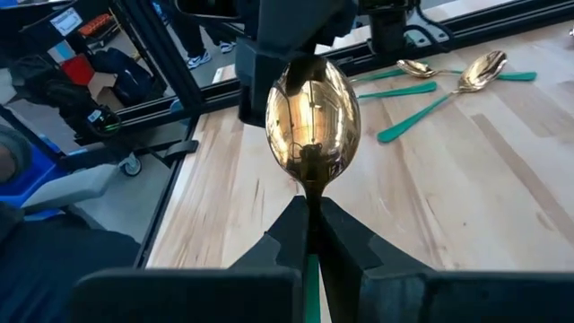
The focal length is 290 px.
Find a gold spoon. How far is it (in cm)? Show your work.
Location: (482, 71)
Opposite edges: (390, 141), (505, 54)
Span in pixels = √((505 - 390)² + (141 - 54)²) = 144 px
Physical span ≈ 18.9 cm
Depth = focal length × physical span / span in pixels = 290 × 18.9 / 144 = 38.1 cm
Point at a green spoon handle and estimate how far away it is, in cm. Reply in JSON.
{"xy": [525, 76], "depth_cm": 37.3}
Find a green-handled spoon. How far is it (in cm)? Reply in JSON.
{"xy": [413, 67], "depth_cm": 44.2}
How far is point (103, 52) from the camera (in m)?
1.863
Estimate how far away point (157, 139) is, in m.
1.988
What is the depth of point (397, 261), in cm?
6.2
